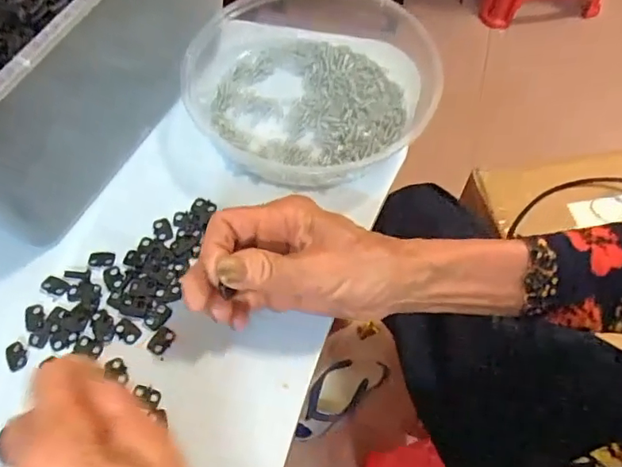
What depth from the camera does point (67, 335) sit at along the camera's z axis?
1.048 ft

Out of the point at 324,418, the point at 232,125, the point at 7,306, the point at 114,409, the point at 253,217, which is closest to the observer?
the point at 114,409

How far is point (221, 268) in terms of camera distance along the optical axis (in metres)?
0.273

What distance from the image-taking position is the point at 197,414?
0.980 ft

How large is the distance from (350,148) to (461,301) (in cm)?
14.1

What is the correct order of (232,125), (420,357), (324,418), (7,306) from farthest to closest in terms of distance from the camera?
1. (324,418)
2. (420,357)
3. (232,125)
4. (7,306)

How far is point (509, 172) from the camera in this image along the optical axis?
722 mm

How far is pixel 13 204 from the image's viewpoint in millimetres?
352

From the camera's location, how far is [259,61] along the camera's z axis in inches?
17.72

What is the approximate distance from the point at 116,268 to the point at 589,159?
25.25 inches

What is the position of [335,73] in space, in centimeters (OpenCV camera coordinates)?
(1.8, -12.9, 43.4)

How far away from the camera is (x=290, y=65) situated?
44.8 centimetres

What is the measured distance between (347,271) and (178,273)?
0.127 meters

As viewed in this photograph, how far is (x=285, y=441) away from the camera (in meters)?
0.296

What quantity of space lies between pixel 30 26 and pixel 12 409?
0.243 meters

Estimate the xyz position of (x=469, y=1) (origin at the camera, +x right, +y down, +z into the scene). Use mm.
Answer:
(516, -765, 1841)

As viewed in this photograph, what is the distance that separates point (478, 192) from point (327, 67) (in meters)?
0.339

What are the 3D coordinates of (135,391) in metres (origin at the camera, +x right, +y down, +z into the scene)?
(-0.108, 0.097, 0.303)

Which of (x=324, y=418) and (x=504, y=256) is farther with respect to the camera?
(x=324, y=418)

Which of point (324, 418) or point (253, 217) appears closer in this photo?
point (253, 217)

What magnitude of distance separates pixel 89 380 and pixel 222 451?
0.110m

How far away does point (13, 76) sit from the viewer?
244 mm

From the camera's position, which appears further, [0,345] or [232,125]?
[232,125]
